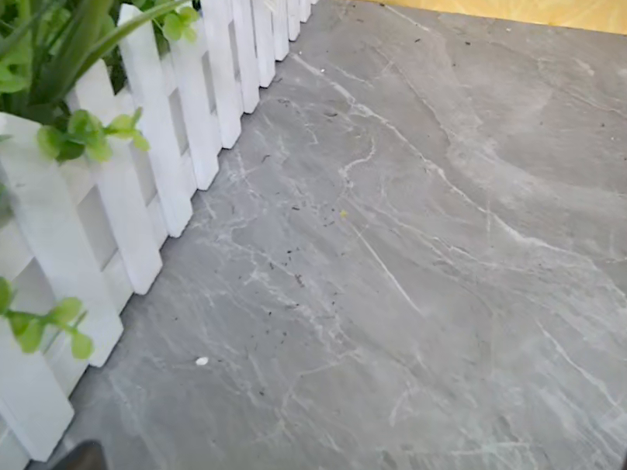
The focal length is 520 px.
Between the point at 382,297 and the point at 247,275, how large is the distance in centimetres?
7.0

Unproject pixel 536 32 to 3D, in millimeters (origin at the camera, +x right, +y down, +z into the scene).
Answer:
(204, -173, 446)

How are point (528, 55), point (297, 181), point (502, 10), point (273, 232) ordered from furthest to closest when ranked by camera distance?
point (502, 10)
point (528, 55)
point (297, 181)
point (273, 232)

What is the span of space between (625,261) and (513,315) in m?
0.075

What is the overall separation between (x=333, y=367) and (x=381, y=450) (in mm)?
40

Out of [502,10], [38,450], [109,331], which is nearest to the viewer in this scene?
[38,450]

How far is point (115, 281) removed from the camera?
24.3 centimetres

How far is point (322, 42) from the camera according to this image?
441mm

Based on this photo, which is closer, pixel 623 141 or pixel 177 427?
pixel 177 427

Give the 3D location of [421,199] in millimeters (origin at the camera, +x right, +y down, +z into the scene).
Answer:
(66, -21, 308)

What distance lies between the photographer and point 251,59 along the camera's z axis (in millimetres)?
348

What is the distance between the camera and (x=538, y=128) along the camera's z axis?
1.157ft

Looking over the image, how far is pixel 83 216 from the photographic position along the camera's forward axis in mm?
208

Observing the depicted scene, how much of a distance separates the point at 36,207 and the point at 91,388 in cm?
9.1

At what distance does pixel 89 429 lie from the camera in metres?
0.226

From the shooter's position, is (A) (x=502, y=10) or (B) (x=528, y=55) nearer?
(B) (x=528, y=55)

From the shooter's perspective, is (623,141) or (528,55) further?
(528,55)

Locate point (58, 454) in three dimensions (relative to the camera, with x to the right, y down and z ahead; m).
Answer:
(-0.098, 0.079, 0.220)

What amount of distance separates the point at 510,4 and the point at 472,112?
0.615ft

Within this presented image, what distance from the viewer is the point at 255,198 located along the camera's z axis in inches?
12.27

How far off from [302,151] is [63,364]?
0.181 metres

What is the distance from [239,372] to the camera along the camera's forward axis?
0.786 feet

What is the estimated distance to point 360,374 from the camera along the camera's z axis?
23.6 cm
